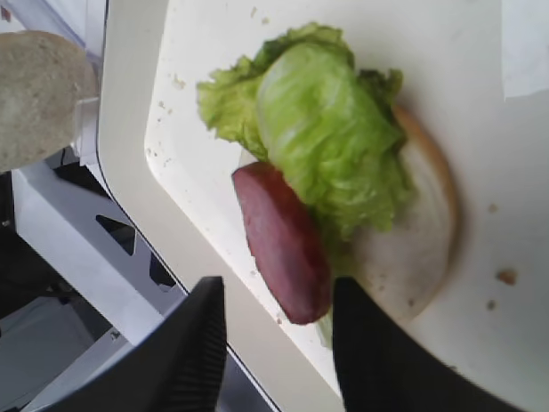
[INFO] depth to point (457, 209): 13 cm
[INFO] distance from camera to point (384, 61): 13 cm
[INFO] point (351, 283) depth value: 11 cm
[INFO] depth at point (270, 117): 12 cm
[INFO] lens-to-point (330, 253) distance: 15 cm
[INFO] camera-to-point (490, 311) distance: 14 cm
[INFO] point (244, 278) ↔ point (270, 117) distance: 13 cm
